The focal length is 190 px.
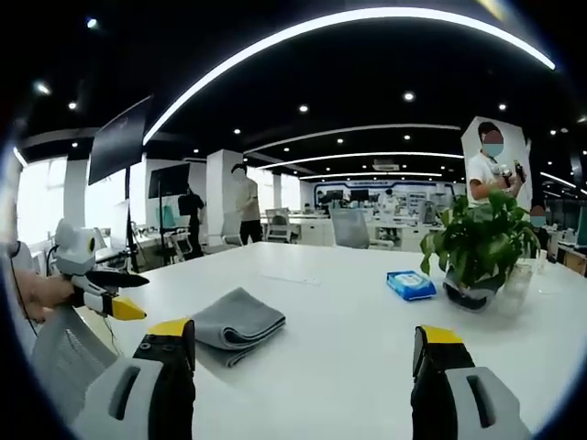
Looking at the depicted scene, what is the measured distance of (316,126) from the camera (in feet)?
11.424

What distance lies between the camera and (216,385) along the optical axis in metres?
0.204

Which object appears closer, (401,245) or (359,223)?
(359,223)

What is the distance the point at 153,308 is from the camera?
15.57 inches

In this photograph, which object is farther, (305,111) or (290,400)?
(305,111)

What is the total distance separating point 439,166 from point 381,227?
13.052ft

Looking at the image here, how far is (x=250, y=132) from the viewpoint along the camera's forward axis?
11.629 feet

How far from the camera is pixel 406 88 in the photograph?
1.980 m

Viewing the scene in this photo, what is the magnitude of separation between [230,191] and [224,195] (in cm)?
24.2

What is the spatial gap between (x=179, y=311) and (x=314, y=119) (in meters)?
3.740

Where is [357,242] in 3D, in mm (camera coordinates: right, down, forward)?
(552, 88, 1842)

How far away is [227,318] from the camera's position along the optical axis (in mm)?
368

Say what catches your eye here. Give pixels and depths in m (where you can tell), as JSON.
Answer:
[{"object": "leafy green potted plant", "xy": [479, 247]}, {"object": "towel", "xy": [234, 324]}, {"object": "blue tissue packet", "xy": [411, 284], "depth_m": 0.489}]

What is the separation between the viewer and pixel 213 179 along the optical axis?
3.962 m

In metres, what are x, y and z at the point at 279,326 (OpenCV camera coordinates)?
(-0.044, 0.192, 0.364)

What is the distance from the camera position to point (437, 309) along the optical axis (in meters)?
0.383

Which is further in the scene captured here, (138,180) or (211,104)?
(138,180)

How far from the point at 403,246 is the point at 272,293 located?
2.414 metres
